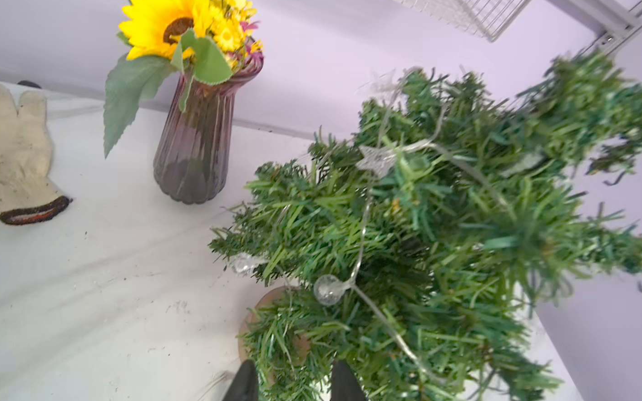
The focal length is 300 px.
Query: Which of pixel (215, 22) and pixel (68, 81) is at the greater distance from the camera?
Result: pixel (68, 81)
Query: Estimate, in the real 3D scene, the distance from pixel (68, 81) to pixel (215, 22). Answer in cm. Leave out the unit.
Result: 35.9
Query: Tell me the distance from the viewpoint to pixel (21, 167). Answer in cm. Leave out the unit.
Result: 34.1
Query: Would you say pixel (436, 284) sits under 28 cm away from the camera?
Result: yes
